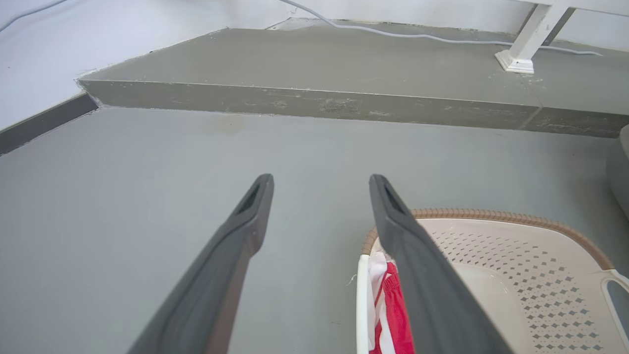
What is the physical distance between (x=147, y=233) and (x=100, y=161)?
0.215m

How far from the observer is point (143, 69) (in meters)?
0.522

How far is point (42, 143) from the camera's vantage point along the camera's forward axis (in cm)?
50.2

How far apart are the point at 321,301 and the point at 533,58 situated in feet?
2.539

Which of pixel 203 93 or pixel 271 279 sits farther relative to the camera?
pixel 203 93

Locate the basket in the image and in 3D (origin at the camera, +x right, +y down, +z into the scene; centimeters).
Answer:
[516,276], at (30.0, 14.8, 35.4)

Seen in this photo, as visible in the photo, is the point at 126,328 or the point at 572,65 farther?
the point at 572,65

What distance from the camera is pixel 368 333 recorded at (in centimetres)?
21.0

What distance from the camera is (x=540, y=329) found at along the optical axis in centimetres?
31.5

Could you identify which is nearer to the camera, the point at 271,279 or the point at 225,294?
the point at 225,294

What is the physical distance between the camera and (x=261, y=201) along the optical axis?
0.095 metres

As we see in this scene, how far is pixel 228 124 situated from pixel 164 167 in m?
0.158

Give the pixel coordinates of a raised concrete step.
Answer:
(314, 103)

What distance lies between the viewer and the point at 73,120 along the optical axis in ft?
1.759

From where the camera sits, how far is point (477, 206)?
44.3 cm

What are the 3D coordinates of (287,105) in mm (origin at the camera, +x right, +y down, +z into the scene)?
(-60, -160, 531)

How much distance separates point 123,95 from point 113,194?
247mm

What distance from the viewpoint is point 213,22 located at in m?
0.605

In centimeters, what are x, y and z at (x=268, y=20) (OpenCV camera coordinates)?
(-12.7, -43.8, 65.4)
